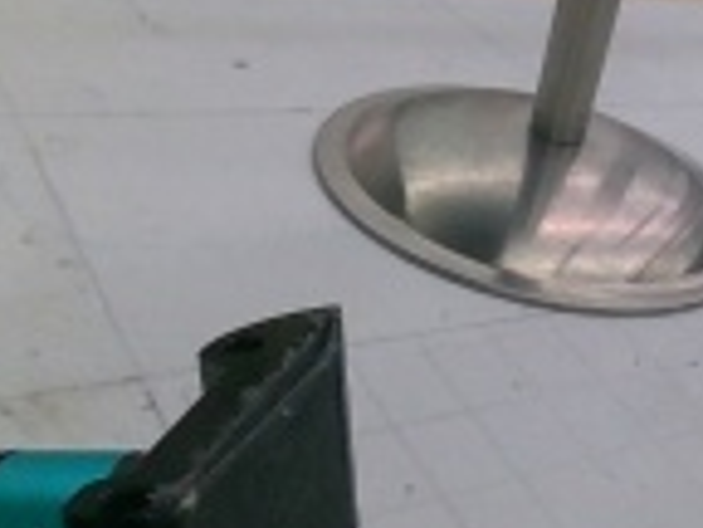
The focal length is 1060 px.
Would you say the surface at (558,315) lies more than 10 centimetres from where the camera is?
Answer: yes
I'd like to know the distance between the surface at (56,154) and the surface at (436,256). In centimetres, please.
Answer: The distance is about 11 centimetres.
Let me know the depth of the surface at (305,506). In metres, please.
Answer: Close to 0.09 metres.
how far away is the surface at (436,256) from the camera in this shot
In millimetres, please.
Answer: That's 300 millimetres.
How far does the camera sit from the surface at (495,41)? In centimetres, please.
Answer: Roughly 47 centimetres from the viewpoint.
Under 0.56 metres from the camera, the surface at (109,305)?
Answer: yes
